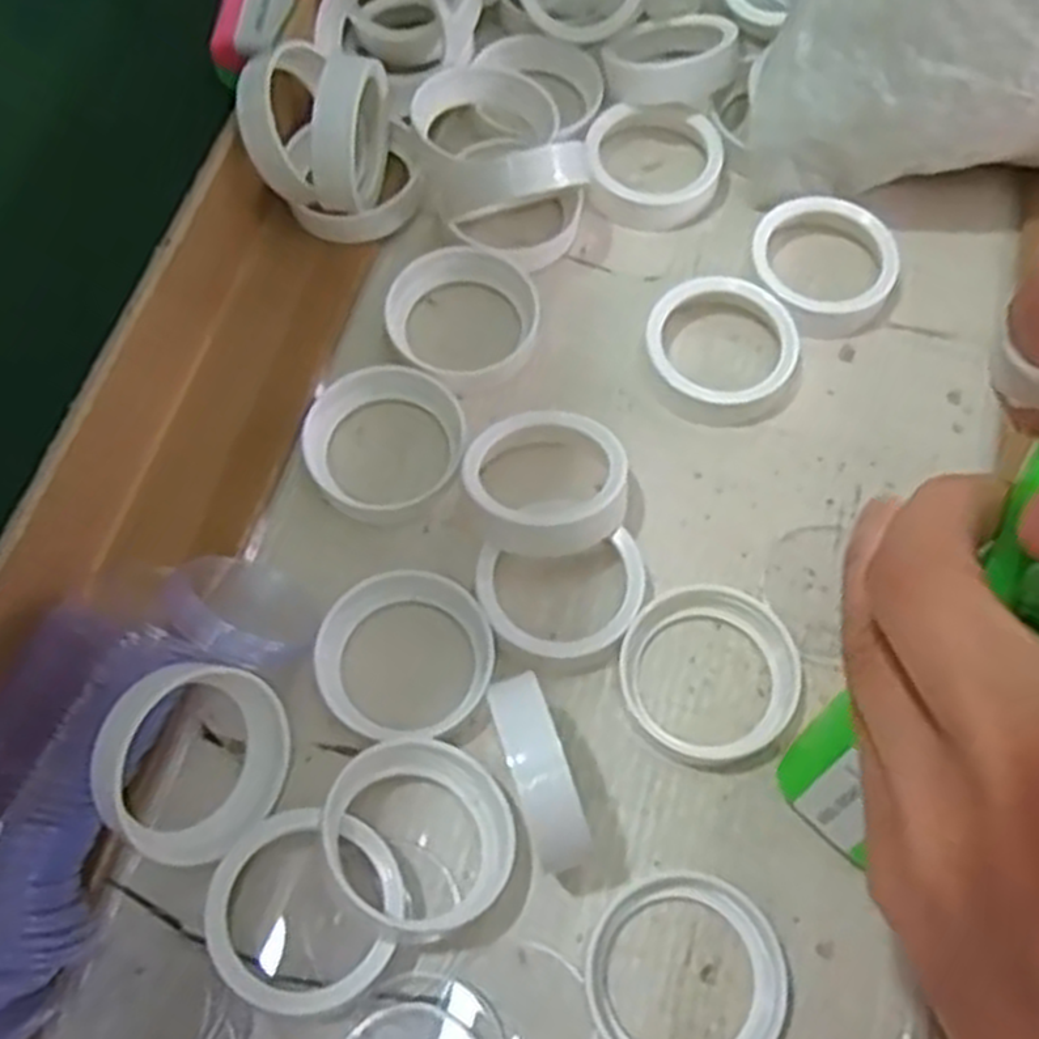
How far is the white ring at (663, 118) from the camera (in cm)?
39.9
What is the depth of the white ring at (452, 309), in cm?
37.0
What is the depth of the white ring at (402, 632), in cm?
31.9
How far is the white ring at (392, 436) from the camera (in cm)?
35.0
